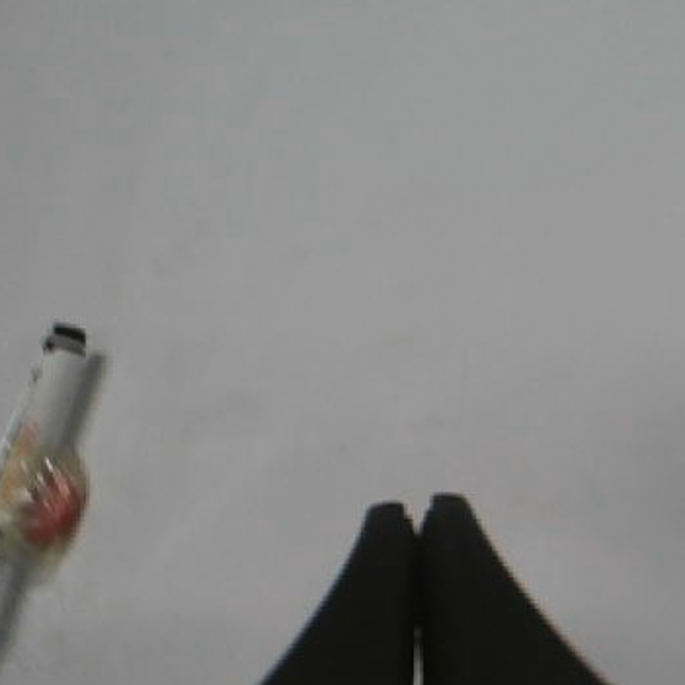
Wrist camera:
To center the gripper on the marker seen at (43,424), go left or right? left
Would a 400 mm advance of the TCP along its approach vector fall short of the marker? no
